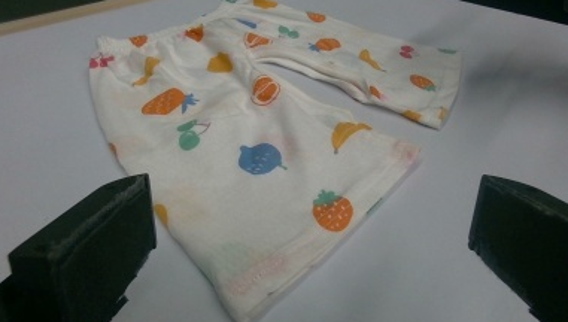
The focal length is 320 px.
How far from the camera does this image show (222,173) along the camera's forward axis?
0.659 feet

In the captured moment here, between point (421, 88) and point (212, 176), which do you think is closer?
point (212, 176)

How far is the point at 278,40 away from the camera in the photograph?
336 millimetres

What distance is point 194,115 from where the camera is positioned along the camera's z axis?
0.239 metres

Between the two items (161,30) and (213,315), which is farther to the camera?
(161,30)

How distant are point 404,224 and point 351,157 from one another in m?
0.057

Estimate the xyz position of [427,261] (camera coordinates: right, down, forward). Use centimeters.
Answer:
(7.5, 5.3, 16.9)

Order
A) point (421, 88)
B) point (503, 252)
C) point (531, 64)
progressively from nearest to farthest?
point (503, 252)
point (421, 88)
point (531, 64)

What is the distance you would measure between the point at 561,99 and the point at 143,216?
1.235 feet

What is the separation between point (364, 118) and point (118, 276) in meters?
0.223

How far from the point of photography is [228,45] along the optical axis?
0.301 metres

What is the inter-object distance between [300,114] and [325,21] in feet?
0.684

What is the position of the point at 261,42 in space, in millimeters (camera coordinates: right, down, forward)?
(-22, -114, 313)

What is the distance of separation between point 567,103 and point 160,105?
0.359 m

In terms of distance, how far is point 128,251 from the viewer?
7.0cm

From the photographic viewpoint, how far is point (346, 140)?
0.230 meters

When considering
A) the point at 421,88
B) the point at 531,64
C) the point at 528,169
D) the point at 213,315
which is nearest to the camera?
the point at 213,315

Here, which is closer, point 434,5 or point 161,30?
point 161,30

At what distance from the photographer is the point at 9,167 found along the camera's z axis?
0.196 metres

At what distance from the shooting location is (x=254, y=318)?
0.465 feet

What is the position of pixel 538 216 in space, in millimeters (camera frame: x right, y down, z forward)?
(53, 12, 66)

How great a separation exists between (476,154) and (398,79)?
0.104 m

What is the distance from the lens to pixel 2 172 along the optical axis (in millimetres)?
193
